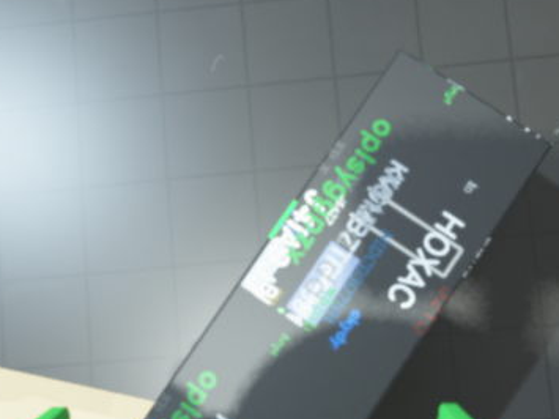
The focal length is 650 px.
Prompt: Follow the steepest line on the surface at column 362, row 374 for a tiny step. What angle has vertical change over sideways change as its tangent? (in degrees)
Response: 0

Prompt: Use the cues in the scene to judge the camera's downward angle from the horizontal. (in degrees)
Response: 79

